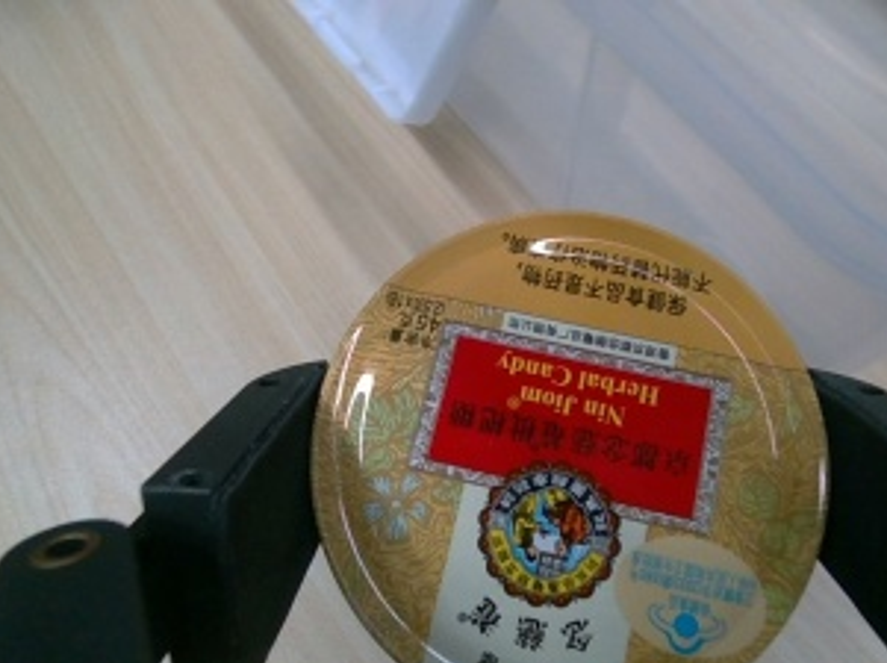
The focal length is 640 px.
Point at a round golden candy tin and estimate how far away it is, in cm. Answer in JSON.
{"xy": [570, 434], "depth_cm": 7.9}
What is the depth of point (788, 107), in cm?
24.3
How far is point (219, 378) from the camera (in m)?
0.202
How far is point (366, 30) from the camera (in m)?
0.181
